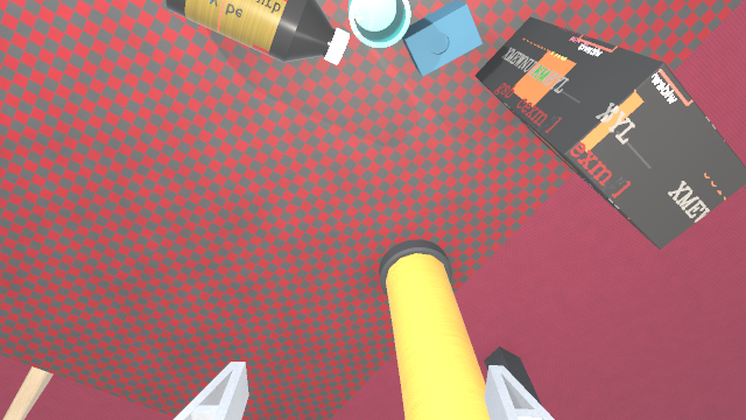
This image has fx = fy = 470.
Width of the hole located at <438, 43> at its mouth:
2 centimeters
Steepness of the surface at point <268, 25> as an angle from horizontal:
6°
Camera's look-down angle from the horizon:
61°
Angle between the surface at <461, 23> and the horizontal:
0°
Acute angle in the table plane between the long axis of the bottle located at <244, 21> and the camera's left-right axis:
26°
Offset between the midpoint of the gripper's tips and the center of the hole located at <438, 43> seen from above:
9 centimeters
